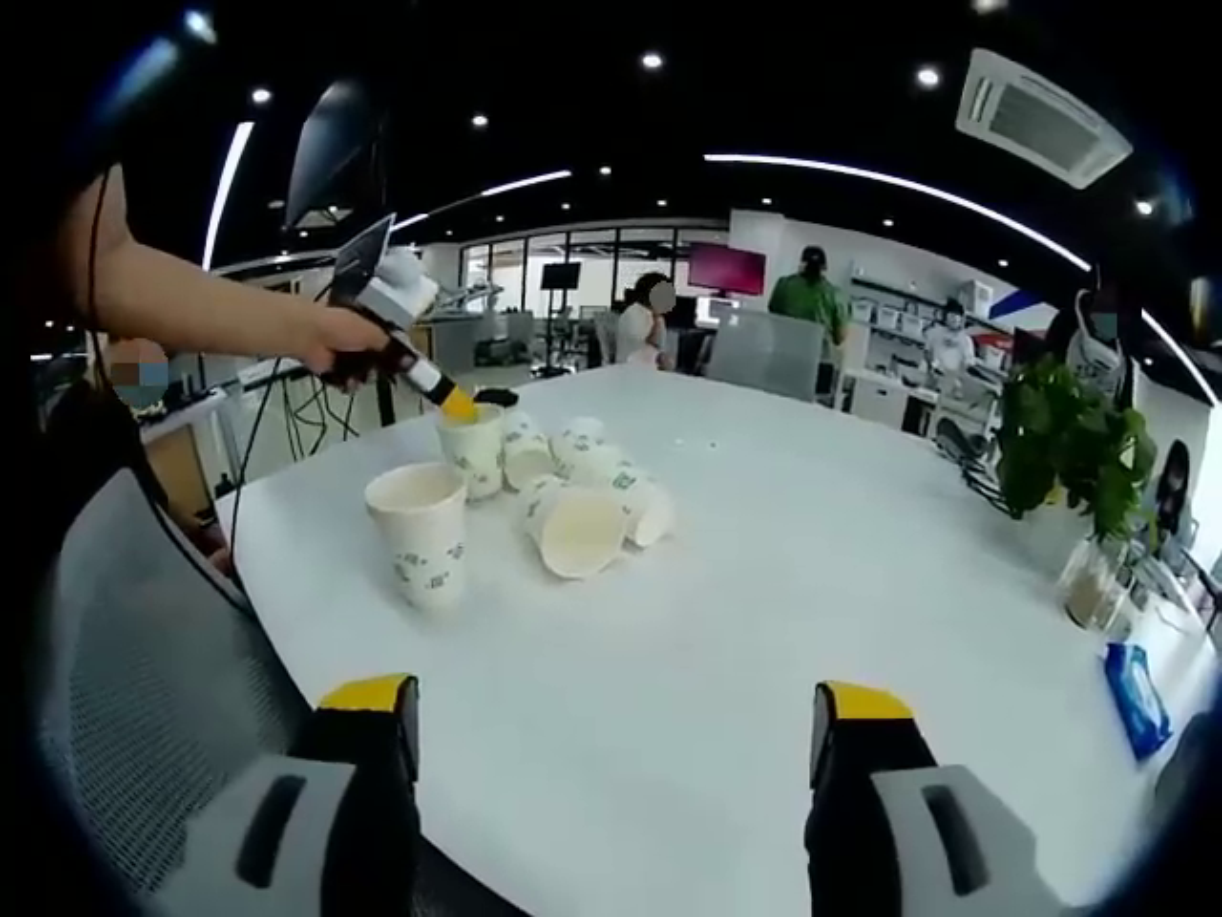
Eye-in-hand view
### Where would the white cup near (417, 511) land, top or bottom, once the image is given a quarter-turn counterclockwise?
Bottom

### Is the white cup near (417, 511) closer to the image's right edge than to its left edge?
No

